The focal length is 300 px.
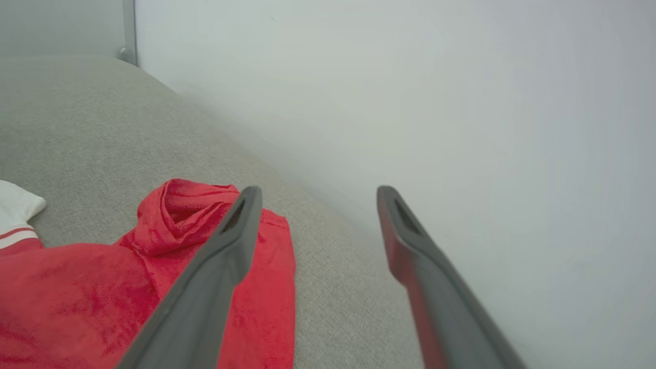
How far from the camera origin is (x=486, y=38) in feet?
1.27

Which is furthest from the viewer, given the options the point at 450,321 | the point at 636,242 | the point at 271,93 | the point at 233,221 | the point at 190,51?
the point at 190,51

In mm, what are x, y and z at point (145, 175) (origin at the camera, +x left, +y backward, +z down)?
(217, -337, -10)

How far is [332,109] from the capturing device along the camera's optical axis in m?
0.56

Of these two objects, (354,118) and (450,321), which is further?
(354,118)

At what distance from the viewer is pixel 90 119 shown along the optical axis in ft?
1.26

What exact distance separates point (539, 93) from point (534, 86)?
0.01 metres

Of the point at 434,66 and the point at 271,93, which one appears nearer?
the point at 434,66

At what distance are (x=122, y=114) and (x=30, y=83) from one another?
0.15 meters

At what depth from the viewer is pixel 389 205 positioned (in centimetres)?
9.6

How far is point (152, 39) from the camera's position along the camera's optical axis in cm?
82.0

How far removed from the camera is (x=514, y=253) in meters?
0.46

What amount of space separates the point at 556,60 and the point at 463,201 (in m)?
0.23

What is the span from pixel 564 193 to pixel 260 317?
0.42 m

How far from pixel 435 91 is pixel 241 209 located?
0.43 metres

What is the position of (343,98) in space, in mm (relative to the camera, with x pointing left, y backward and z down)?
(-28, -534, -158)

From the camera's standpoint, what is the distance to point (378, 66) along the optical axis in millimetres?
481

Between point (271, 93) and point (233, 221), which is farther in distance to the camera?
point (271, 93)

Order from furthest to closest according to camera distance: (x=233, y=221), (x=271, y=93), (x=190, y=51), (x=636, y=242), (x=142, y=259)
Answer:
1. (x=190, y=51)
2. (x=271, y=93)
3. (x=636, y=242)
4. (x=142, y=259)
5. (x=233, y=221)

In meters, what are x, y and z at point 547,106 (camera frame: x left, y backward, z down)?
(-0.282, -0.376, -0.101)

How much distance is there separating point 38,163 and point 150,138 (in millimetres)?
130

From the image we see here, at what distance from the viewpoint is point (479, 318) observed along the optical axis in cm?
6.3

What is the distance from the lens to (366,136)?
0.53 m
